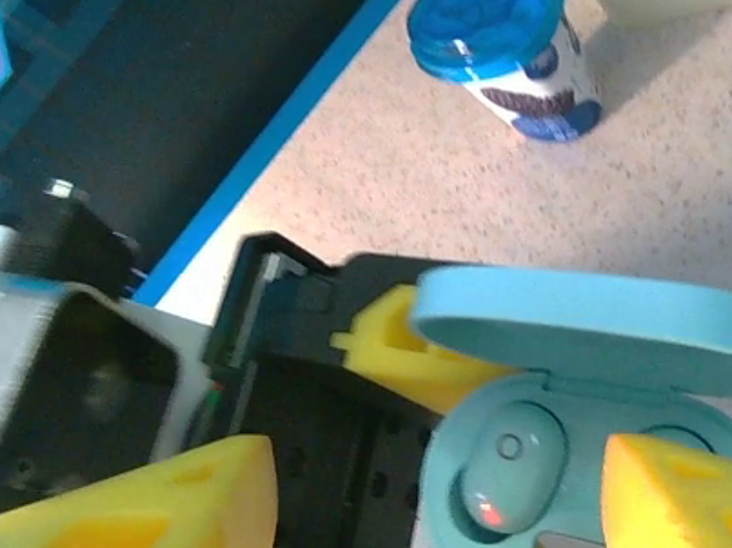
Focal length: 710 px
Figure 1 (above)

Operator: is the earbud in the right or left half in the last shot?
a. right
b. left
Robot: a.
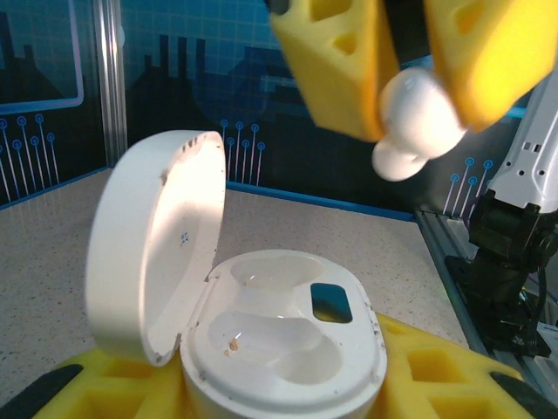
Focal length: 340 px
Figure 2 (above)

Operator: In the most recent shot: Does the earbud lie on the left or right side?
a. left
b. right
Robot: b.
